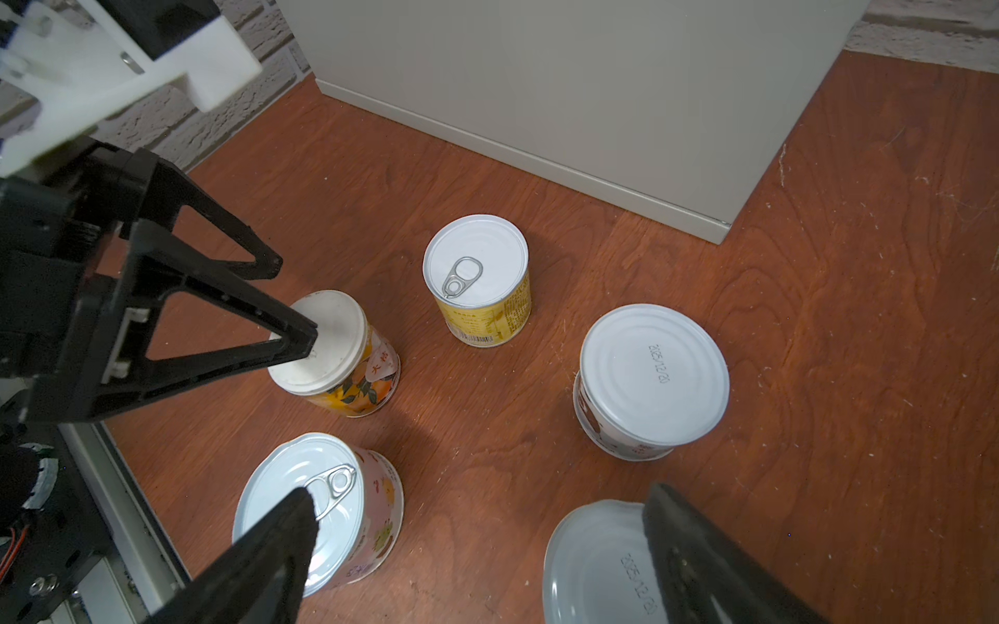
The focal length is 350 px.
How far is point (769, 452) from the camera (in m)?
0.217
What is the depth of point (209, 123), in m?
0.535
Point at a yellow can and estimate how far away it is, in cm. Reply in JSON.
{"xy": [475, 276], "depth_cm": 24.2}
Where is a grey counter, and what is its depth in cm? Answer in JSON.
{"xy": [567, 98], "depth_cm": 27.3}
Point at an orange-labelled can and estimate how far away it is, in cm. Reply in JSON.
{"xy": [346, 362], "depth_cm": 21.5}
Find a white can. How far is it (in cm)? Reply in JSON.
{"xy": [594, 562], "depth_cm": 15.8}
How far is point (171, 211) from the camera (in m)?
0.195
